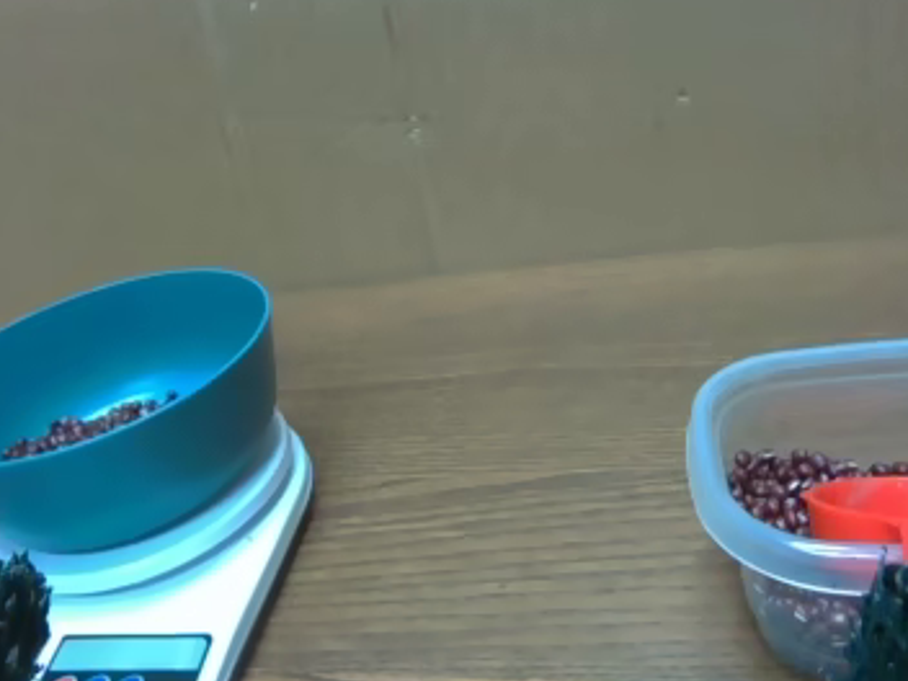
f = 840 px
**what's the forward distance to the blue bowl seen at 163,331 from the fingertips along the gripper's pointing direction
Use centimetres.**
34.1 centimetres.

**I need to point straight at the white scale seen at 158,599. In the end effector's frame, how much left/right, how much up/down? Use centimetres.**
12.5 centimetres left, 18.6 centimetres down.

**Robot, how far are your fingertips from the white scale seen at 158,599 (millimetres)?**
294 millimetres.

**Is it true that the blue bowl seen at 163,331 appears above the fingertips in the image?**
Yes.

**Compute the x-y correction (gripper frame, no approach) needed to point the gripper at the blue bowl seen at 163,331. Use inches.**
6.5 inches left, 5.4 inches down.

